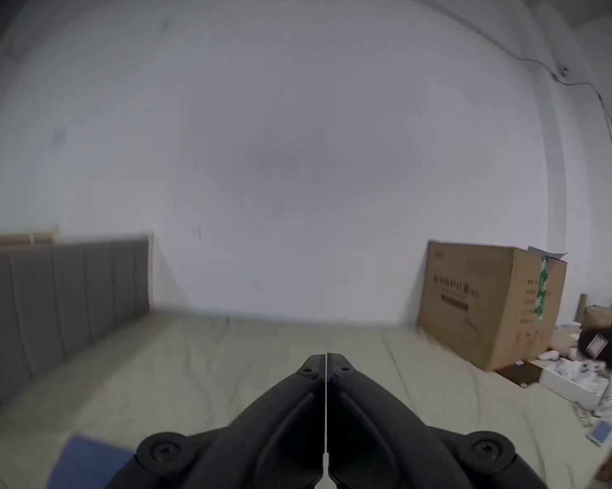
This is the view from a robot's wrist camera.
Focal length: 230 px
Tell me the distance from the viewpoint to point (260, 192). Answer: ~113.1cm.
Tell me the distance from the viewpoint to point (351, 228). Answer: ~118.4cm.
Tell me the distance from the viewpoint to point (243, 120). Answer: ~110.5cm.
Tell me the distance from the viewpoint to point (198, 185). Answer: ~109.9cm.
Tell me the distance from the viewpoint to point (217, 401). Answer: ~47.0cm.
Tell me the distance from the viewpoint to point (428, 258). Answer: ~122.1cm.
